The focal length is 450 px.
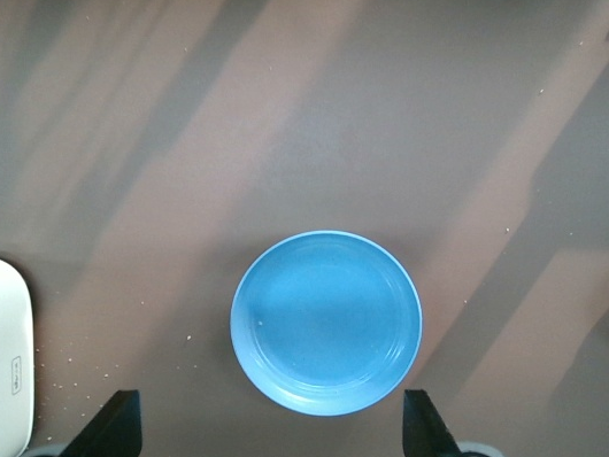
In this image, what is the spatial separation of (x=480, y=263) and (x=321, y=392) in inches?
8.80

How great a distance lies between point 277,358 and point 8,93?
400 millimetres

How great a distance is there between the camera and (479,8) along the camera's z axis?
45.9 centimetres

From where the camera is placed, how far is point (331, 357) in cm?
48.6

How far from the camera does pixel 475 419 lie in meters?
0.501

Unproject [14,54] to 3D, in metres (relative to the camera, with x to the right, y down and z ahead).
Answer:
(-0.301, -0.181, 0.457)

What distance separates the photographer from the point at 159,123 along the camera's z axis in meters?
0.465

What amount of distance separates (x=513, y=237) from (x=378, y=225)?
0.147 m

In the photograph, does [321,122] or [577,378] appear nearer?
[321,122]

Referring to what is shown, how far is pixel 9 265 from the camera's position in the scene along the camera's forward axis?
0.460 metres

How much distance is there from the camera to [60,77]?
0.460m

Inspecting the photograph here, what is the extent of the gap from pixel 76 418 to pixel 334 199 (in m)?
0.380

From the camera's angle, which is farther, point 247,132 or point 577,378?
point 577,378

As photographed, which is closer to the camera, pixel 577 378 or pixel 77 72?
pixel 77 72

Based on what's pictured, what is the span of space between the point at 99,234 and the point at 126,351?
5.23 inches

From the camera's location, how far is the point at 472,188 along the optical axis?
1.562 ft

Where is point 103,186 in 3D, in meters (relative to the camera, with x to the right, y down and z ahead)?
(-0.213, -0.045, 0.471)

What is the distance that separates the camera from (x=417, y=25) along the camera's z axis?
0.460 meters

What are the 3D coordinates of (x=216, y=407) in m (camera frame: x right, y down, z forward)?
(-0.099, 0.201, 0.496)

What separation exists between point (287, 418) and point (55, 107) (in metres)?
0.420

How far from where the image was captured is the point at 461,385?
497mm
